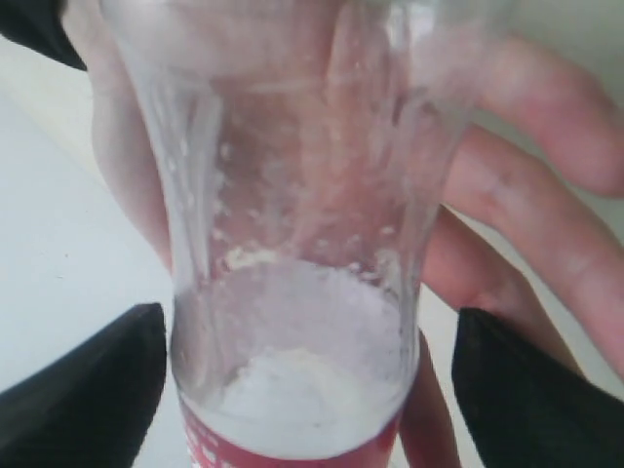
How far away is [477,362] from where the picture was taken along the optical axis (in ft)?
0.34

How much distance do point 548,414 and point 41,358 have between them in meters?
0.49

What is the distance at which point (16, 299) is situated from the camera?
476mm

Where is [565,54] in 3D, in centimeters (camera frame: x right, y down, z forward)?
(7.8, -4.8, 14.8)

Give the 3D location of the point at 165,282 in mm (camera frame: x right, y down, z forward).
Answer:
(-159, 76, 527)

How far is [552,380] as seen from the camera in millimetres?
84

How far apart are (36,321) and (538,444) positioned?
50.0 centimetres

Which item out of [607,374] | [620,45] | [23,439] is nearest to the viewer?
[23,439]

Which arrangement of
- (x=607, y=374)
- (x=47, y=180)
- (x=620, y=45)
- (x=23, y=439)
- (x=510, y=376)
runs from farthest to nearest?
1. (x=47, y=180)
2. (x=607, y=374)
3. (x=620, y=45)
4. (x=510, y=376)
5. (x=23, y=439)

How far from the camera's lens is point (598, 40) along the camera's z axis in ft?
0.46

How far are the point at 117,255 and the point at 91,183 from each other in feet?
0.33

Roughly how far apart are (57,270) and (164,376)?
445mm

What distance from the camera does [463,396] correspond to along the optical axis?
0.11 metres

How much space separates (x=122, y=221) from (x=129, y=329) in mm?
482

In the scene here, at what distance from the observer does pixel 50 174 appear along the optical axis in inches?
21.86

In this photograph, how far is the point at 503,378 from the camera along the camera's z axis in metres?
0.09

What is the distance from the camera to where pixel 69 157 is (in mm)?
574

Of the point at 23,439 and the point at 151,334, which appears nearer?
the point at 23,439

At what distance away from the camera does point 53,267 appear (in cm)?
50.2

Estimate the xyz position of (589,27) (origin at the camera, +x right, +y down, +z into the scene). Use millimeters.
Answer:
(80, -53, 139)

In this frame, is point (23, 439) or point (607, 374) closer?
point (23, 439)

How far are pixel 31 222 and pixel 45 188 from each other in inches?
1.79
